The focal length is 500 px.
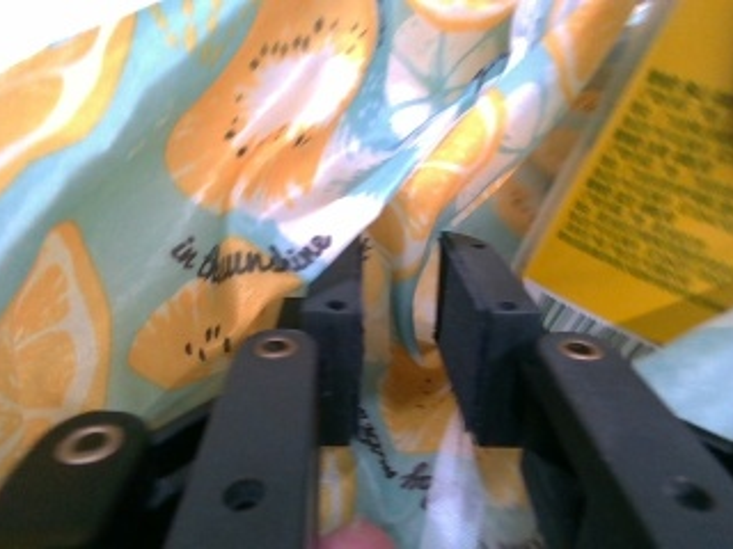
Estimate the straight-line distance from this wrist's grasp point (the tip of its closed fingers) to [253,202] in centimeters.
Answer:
3.9

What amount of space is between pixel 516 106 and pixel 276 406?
0.08 metres

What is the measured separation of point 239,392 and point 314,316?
2.0cm

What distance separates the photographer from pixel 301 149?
0.10 m

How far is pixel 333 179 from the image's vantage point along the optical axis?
104 mm

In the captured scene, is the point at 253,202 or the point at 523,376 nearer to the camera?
the point at 523,376

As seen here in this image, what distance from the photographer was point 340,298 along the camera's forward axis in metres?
0.09

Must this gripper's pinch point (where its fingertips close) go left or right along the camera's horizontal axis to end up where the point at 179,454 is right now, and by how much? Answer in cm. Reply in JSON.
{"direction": "left", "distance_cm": 3.5}

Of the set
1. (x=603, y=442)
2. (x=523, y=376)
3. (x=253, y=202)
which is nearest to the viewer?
(x=603, y=442)

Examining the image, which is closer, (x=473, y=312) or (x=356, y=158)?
(x=473, y=312)

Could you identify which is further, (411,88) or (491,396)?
(411,88)

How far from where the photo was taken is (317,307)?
0.269ft

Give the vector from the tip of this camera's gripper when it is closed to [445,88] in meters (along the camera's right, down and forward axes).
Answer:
(0.008, -0.044, 0.001)

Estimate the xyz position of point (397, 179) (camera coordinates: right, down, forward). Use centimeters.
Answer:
(0.6, -2.0, 10.2)

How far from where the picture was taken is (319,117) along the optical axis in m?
0.10

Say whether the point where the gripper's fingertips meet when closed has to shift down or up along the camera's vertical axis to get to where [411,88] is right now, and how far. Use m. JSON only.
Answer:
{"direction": "up", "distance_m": 0.044}

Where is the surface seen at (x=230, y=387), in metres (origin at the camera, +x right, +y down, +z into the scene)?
(-0.018, 0.015, 0.065)

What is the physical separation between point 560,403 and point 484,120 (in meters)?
0.07

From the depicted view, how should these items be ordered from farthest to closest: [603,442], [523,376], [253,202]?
1. [253,202]
2. [523,376]
3. [603,442]

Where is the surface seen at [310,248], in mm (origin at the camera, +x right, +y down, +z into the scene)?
(-11, -5, 97)

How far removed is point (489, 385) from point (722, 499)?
1.37 inches

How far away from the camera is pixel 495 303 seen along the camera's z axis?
0.08m

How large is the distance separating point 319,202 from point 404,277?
0.03 metres

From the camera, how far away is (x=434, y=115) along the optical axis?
4.42 inches

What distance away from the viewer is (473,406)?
0.08 meters

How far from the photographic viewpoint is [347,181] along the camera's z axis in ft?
0.34

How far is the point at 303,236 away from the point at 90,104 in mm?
45
